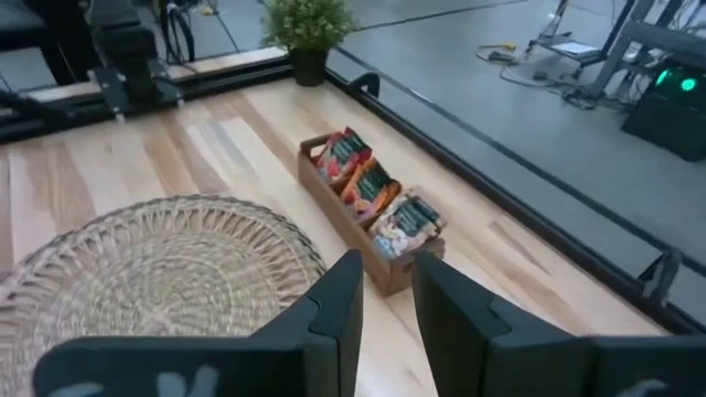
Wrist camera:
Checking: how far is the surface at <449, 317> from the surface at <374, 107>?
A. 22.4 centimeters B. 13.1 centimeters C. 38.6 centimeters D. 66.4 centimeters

D

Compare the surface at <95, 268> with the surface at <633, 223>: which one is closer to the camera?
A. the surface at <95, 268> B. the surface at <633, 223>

A

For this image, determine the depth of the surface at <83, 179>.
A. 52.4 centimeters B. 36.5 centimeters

A

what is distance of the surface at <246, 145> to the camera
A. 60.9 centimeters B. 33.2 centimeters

A

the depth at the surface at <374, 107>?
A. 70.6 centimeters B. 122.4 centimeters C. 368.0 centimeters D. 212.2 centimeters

A

